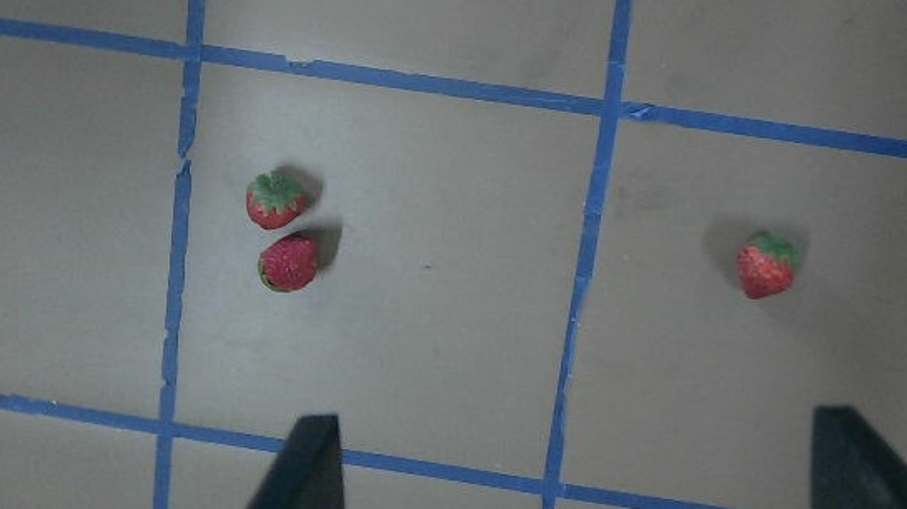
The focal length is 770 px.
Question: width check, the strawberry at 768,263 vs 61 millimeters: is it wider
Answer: no

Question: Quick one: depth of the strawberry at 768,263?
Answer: 423 millimeters

